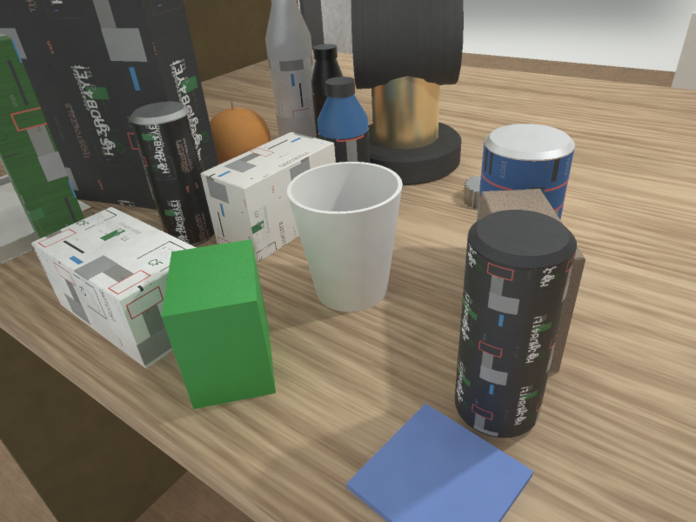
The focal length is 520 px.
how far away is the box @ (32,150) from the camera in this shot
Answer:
45.6 centimeters
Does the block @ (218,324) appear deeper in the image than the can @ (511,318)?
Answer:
Yes
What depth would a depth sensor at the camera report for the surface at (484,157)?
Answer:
40.1 centimeters
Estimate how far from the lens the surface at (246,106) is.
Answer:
89.8 centimeters
